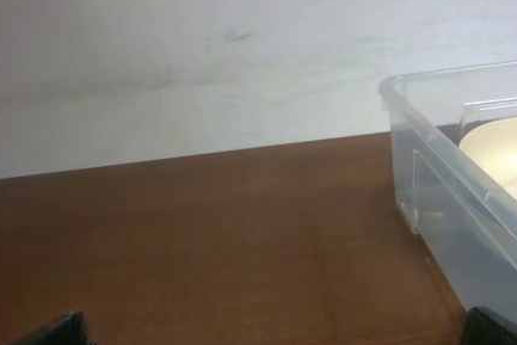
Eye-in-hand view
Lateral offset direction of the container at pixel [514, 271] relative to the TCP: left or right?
right
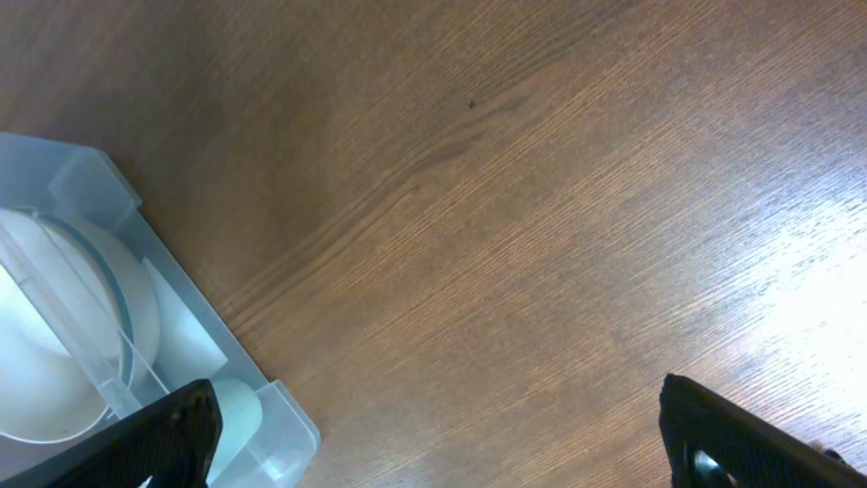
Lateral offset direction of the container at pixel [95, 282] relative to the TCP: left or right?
left
